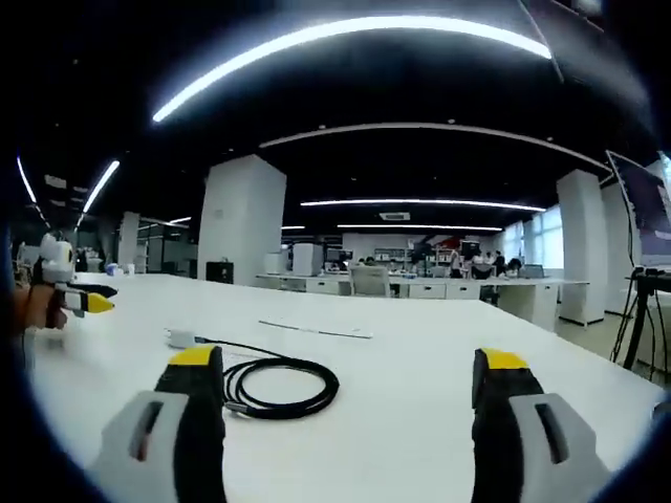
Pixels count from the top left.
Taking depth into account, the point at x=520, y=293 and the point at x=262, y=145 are 14 feet apart.
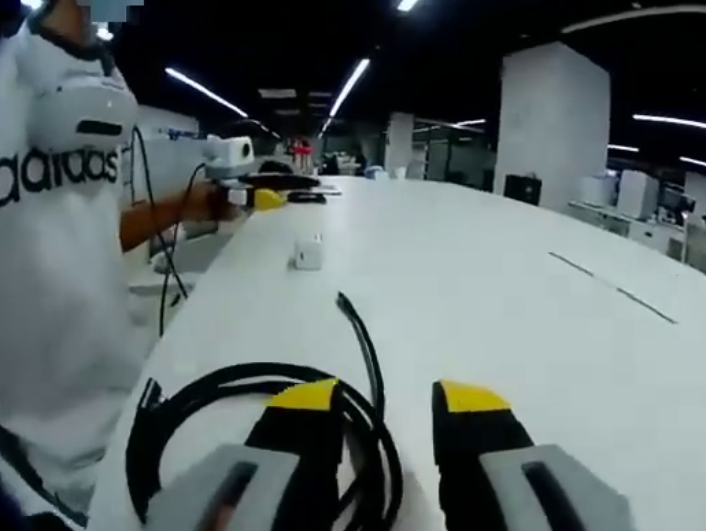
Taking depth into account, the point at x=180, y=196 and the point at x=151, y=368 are 1 foot apart.
